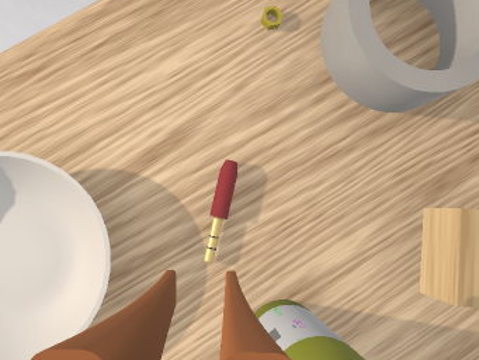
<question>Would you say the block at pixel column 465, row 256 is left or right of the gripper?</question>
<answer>right</answer>
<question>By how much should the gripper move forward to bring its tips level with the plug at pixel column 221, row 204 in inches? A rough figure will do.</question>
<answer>4</answer>
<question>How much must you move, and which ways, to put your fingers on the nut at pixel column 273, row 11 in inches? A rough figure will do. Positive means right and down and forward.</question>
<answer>(2, -6, 5)</answer>
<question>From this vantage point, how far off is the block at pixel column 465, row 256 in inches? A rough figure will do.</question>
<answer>9</answer>
